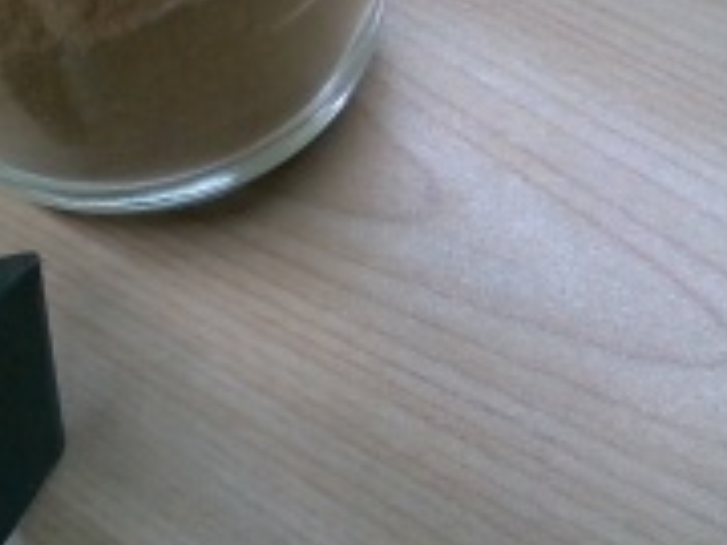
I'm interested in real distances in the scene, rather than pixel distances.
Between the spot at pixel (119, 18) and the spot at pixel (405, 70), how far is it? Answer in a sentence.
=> The real-world distance between the spot at pixel (405, 70) and the spot at pixel (119, 18) is approximately 5.5 centimeters.
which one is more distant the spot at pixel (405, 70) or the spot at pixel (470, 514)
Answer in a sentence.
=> Between the spot at pixel (405, 70) and the spot at pixel (470, 514), the greater distance from the camera belongs to the spot at pixel (405, 70).
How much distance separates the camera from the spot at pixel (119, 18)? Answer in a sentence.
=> In this image, the depth of the spot at pixel (119, 18) is roughly 7.8 centimeters.
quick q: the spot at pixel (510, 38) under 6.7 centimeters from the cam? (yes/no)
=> No
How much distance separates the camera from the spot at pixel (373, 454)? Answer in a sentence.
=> The range from the camera to the spot at pixel (373, 454) is 10.3 centimeters.
